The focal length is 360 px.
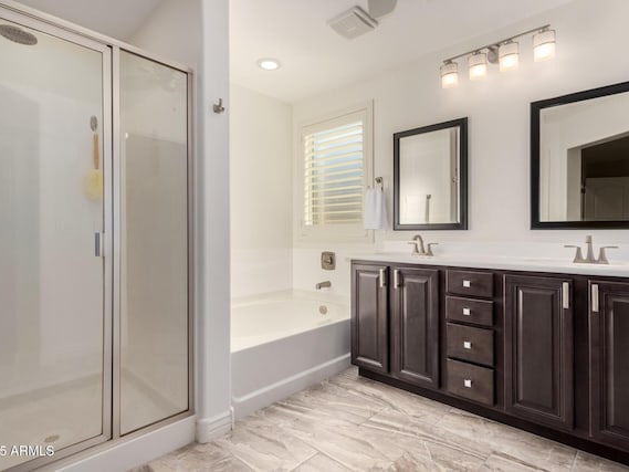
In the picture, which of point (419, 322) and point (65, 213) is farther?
point (419, 322)

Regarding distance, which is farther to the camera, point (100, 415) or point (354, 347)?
point (354, 347)

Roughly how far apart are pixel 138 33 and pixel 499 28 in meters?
2.40

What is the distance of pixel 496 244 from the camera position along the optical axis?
2.37 m

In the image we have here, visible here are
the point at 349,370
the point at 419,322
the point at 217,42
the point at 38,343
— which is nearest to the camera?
the point at 38,343

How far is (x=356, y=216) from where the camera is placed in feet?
10.7

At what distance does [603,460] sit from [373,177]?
232 cm

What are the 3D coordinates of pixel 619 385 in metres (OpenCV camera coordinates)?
(1.37, 0.67, 1.55)

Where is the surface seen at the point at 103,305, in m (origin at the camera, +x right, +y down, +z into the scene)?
(-0.96, 0.32, 1.68)

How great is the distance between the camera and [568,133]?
2087mm

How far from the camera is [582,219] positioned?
6.62 feet

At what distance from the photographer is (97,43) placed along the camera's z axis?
1.65 metres

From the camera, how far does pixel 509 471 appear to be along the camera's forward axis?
5.16 feet

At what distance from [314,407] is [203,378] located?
737 millimetres

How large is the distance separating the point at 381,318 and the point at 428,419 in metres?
0.67

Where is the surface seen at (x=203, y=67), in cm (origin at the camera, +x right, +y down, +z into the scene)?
(-57, -87, 188)

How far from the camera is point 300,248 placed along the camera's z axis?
12.1 feet

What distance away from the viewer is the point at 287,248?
3726mm

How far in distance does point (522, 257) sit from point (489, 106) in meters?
1.05

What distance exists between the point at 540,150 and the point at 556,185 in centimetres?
24

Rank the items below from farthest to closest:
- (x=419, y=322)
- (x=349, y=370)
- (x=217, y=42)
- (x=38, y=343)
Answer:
(x=349, y=370), (x=419, y=322), (x=217, y=42), (x=38, y=343)

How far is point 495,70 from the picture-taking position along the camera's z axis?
7.87 ft

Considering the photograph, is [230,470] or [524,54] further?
[524,54]
